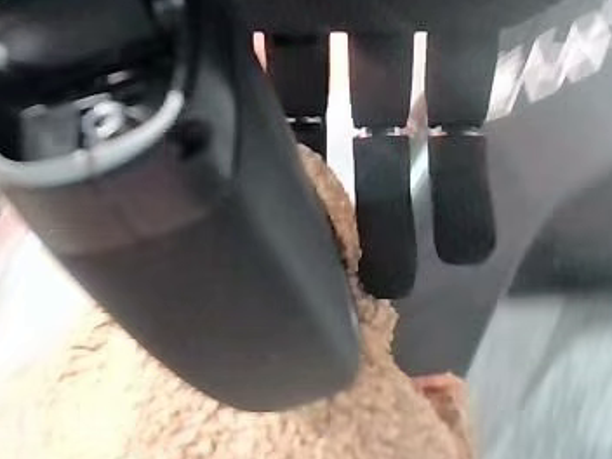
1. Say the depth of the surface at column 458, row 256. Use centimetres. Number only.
12.8
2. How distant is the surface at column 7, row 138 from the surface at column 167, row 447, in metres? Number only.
0.088
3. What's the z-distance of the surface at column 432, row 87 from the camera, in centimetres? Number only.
12.0
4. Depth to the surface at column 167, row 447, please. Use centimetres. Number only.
12.6
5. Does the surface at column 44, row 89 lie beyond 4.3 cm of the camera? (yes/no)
Yes
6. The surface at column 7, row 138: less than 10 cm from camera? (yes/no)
Yes
